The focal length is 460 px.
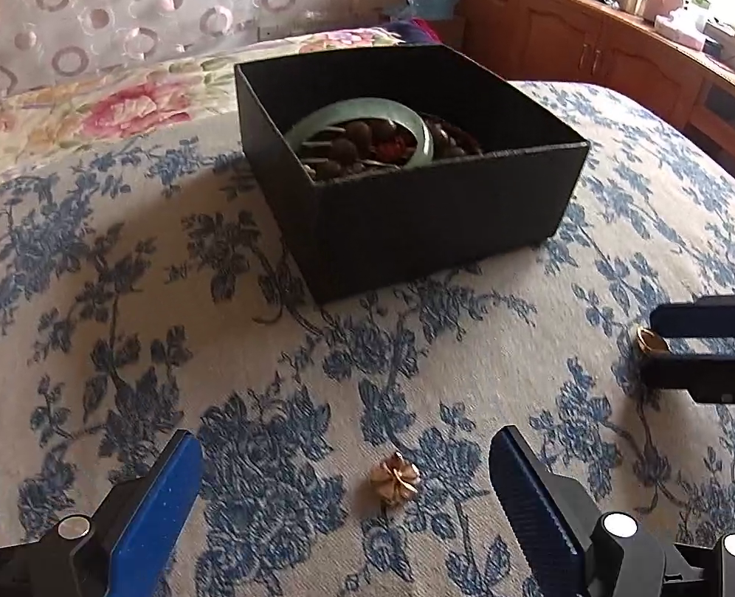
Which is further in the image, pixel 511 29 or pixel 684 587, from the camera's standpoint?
pixel 511 29

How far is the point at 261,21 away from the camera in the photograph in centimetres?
173.2

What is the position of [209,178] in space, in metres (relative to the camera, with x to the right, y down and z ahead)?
(-0.086, -0.067, 0.233)

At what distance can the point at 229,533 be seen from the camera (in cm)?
11.8

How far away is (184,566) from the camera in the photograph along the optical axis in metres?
0.11

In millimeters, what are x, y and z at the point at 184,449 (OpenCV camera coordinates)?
(-44, 37, 100)

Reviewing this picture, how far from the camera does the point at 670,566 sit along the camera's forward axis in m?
0.06

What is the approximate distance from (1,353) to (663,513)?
0.896 ft

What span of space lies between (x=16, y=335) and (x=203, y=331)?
0.09 meters

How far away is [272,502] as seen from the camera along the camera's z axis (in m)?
0.13

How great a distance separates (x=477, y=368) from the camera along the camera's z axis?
164 millimetres

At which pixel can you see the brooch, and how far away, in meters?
(394, 479), 0.128 meters

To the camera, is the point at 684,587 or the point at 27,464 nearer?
the point at 684,587

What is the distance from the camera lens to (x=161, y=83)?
988 mm

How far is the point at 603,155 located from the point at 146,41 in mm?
1943

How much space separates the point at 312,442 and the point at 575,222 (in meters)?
0.18

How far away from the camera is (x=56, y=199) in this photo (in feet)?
0.72

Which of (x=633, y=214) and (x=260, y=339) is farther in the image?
(x=633, y=214)
